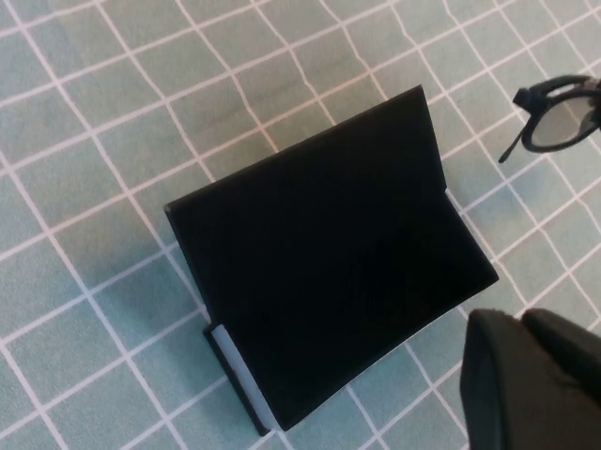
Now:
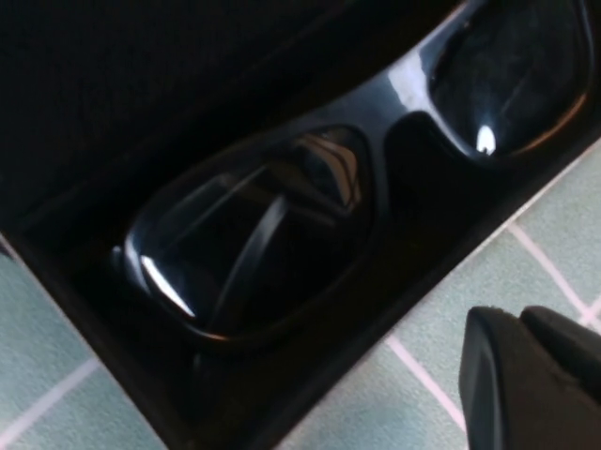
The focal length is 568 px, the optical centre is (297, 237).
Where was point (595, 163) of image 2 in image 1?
[445, 318]
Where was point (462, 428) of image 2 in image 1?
[372, 429]
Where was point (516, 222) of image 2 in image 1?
[407, 341]
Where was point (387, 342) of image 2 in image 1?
[345, 387]
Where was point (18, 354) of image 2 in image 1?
[196, 370]
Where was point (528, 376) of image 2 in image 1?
on the gripper
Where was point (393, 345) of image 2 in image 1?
[348, 388]
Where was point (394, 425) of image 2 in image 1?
[344, 423]
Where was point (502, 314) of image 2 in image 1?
on the gripper
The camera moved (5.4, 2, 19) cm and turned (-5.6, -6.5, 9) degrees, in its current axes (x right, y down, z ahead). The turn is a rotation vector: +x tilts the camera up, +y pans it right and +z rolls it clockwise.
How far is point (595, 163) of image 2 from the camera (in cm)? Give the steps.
In image 1: (445, 318)
Lens distortion: small
Without the rotation = (445, 318) rotated by (5.6, 6.5, -9) degrees = (522, 234)
Parallax in x = 522 − 595 = -73 px
Pixels from centre = 522 − 297 = 225 px
Depth = (focal length × move right − pixels from centre × move ahead) ÷ parallax = (568 × 5.4 − 225 × 19) ÷ (-73) = (3067.2 − 4275) ÷ (-73) = -1207.8 ÷ (-73) = 16.5 cm
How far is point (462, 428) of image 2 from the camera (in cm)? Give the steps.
In image 1: (372, 429)
Lens distortion: small
Without the rotation = (372, 429) rotated by (5.6, 6.5, -9) degrees = (461, 354)
Parallax in y = 354 − 428 = -74 px
Pixels from centre = 354 − 237 = 117 px
Depth = (focal length × move down − pixels from centre × move ahead) ÷ parallax = (568 × 2 − 117 × 19) ÷ (-74) = (1136 − 2223) ÷ (-74) = -1087 ÷ (-74) = 14.7 cm
